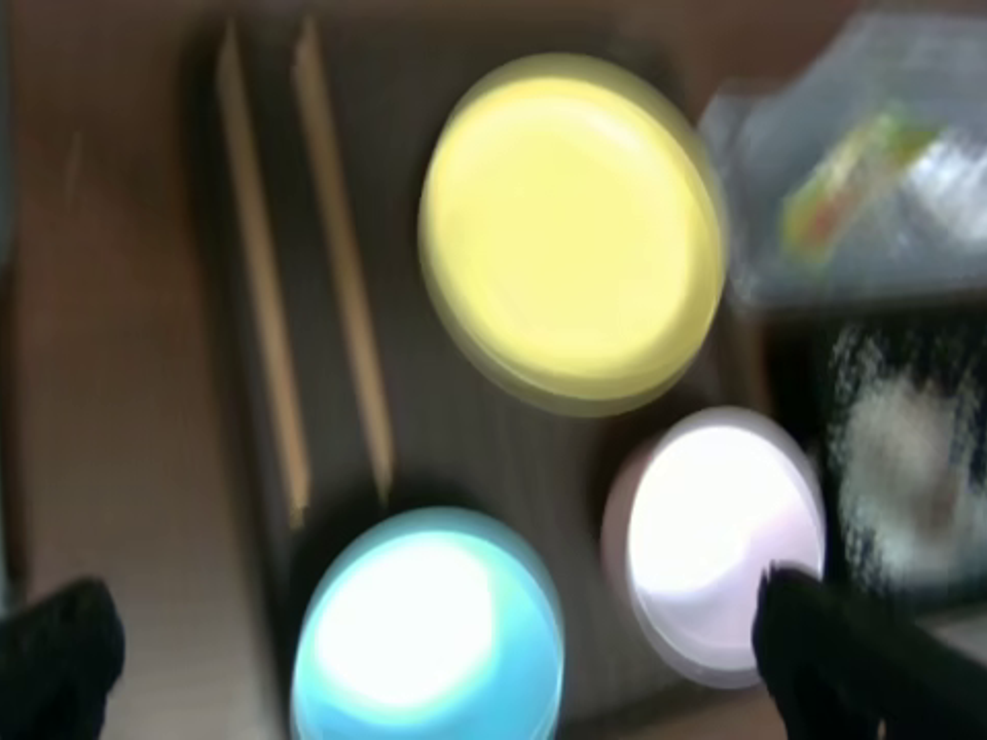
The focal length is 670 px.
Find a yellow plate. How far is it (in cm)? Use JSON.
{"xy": [570, 223], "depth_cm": 39.1}
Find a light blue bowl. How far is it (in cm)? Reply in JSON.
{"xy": [428, 660], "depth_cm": 32.5}
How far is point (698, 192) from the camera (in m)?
0.403
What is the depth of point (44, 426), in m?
0.300
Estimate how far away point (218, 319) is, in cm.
32.7
